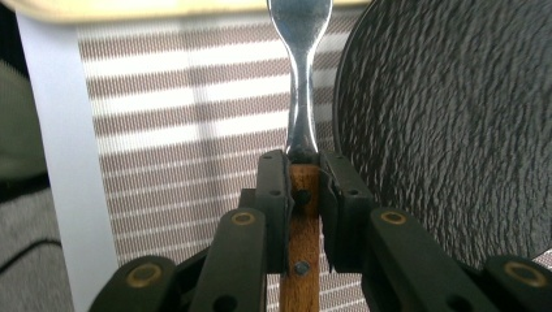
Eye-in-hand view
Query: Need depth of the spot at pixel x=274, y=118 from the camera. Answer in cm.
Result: 18.3 centimeters
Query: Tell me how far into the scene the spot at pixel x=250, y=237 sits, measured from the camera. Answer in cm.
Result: 6.4 centimeters
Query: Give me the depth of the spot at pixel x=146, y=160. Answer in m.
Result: 0.172 meters
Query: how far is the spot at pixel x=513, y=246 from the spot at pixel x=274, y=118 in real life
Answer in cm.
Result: 19.1 centimeters
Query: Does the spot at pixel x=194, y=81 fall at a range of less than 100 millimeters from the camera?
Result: no
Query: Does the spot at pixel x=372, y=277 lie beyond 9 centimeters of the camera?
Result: no
